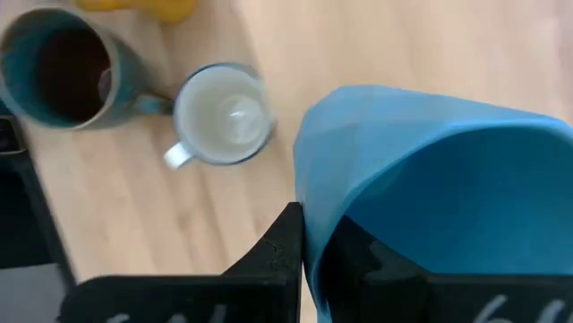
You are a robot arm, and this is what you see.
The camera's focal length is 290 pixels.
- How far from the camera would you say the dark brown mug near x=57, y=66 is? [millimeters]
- 277 mm
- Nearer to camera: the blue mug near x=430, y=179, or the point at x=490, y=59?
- the blue mug near x=430, y=179
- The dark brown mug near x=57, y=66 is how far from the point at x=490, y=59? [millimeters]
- 373 mm
